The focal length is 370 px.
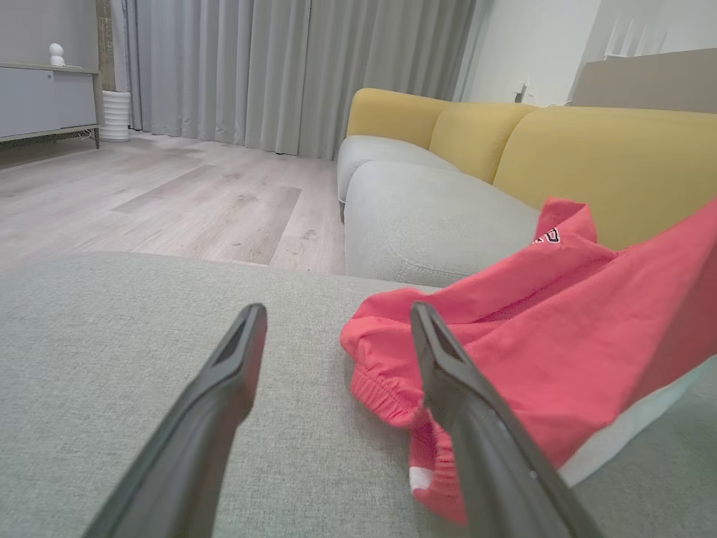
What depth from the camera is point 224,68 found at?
321.4cm

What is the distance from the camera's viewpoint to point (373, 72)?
3.319 meters

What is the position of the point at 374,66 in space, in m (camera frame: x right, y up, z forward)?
(0.138, 1.791, 3.295)

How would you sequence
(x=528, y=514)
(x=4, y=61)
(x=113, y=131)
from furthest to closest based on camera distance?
(x=113, y=131) > (x=4, y=61) > (x=528, y=514)

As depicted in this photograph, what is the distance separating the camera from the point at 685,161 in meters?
0.763

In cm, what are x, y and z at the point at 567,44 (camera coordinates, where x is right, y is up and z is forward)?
(98.2, 105.8, 178.1)

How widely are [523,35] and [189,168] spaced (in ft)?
7.236

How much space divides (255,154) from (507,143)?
2300 millimetres

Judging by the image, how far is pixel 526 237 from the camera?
74.1cm

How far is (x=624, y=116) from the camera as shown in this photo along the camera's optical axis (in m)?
1.008

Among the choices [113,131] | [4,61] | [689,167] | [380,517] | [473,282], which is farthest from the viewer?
[113,131]

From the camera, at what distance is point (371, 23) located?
3168 millimetres

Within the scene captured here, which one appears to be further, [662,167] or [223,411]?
[662,167]

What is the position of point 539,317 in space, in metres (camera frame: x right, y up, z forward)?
(0.111, -0.030, 0.230)

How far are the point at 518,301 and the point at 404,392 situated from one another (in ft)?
0.336

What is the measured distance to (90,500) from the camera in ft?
0.495

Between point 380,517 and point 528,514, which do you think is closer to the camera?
point 528,514

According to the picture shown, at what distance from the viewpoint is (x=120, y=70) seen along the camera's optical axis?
309.4 centimetres

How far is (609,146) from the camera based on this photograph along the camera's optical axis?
0.987 meters

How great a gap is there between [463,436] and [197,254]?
1291 millimetres

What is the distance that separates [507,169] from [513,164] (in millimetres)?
44

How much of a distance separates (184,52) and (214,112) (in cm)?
52.5

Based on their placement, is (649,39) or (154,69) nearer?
(649,39)
